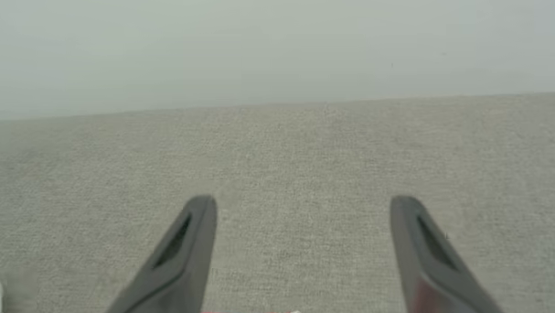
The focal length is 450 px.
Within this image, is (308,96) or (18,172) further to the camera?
(308,96)

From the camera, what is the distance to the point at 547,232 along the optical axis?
274 mm

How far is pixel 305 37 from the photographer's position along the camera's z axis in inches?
23.80

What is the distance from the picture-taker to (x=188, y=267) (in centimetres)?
8.7

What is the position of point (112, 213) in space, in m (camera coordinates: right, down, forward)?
(-0.130, 0.045, 0.355)

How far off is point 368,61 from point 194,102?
0.267 m

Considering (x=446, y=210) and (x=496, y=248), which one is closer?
(x=496, y=248)

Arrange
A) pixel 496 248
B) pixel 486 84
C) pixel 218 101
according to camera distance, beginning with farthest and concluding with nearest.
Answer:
pixel 218 101 → pixel 486 84 → pixel 496 248

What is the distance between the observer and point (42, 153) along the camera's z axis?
461 mm

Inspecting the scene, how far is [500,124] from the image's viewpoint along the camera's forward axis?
389 mm

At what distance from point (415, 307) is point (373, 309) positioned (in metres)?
0.174

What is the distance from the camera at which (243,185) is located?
36.0cm

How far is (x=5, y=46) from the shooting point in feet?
2.288

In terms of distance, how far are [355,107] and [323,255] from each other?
8.63 inches

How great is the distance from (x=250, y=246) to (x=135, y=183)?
0.138 m

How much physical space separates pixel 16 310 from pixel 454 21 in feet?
1.793

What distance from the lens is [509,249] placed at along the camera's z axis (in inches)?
10.51

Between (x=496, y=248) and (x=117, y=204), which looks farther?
(x=117, y=204)

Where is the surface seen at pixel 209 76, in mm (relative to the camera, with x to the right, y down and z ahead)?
(-98, -116, 663)

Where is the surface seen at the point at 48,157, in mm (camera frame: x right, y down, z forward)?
(-226, 2, 452)

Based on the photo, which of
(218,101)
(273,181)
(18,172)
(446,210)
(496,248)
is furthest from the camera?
(218,101)

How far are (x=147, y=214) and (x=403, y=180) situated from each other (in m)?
0.198

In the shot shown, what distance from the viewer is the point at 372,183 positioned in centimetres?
33.8
